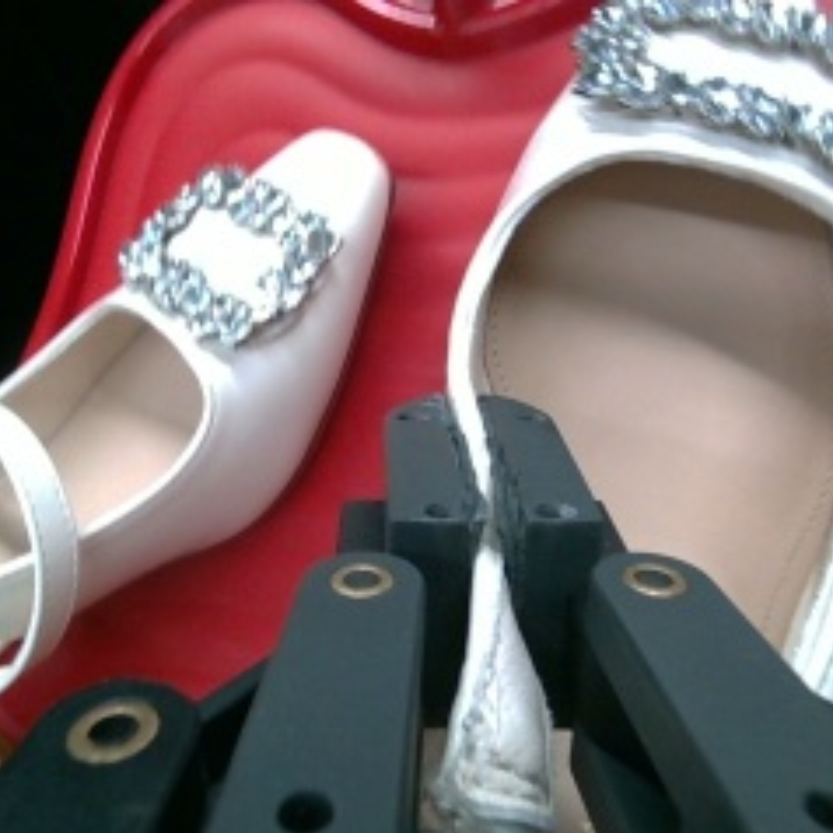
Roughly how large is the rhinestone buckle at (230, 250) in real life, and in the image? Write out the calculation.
Real size ≈ 3.9 cm
Edges: (180, 320), (275, 190)
Size in pixels = sqrt((275 - 180)^2 + (320 - 190)^2) = 161 px
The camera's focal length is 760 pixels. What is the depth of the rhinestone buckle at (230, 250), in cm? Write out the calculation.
Distance from the camera = focal length * real size / size in pixels = 760 * 3.9 / 161 = 18.4 cm
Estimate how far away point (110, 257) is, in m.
0.261
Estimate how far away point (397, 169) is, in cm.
21.7
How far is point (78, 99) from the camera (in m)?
1.130
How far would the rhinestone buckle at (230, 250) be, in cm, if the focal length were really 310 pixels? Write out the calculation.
Distance from the camera = focal length * real size / size in pixels = 310 * 3.9 / 161 = 7.5 cm
